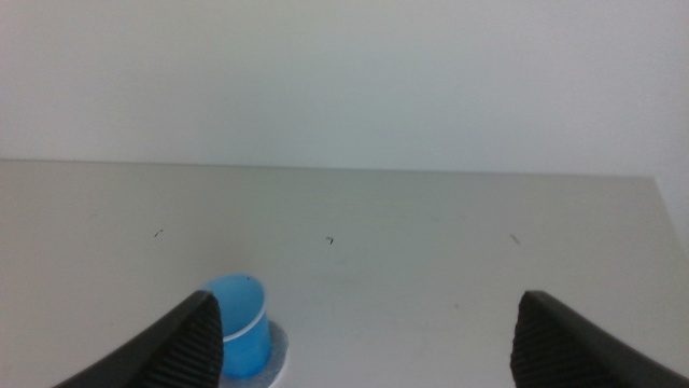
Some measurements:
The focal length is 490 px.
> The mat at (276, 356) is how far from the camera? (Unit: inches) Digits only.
18.1
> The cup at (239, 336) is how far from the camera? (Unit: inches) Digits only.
15.7
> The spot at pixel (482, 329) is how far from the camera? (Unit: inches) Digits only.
18.5
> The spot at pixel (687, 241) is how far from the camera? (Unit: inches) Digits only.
26.6
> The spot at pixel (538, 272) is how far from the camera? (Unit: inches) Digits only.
20.4
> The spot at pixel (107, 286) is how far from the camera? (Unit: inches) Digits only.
20.5
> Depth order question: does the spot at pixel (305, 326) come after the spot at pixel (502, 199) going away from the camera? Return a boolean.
False
